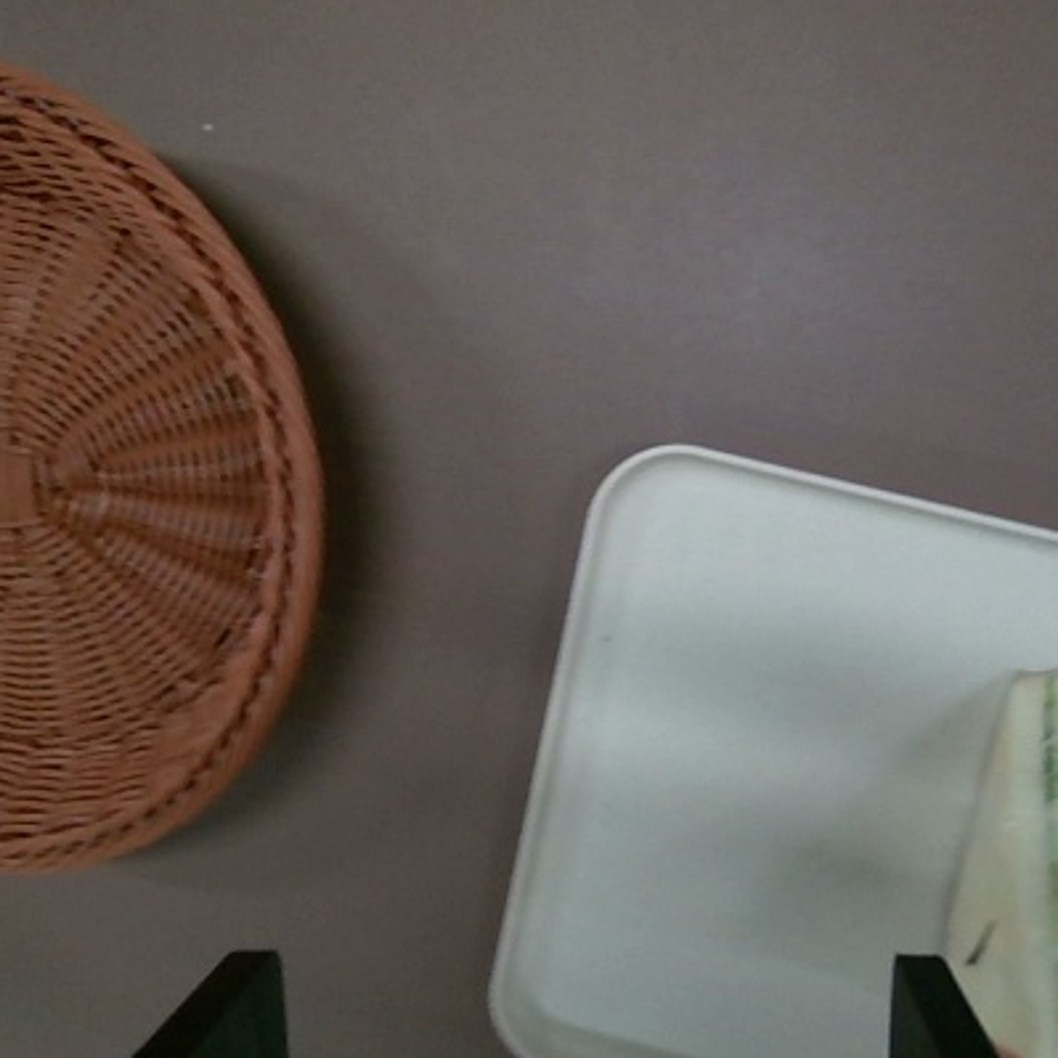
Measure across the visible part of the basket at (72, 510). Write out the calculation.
True size ≈ 27.2 cm
Opposite edges: (68, 96), (68, 865)
Apparent size = 865 - 96 = 769 px
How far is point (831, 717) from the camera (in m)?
0.397
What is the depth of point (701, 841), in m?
0.413
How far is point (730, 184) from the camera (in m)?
0.366
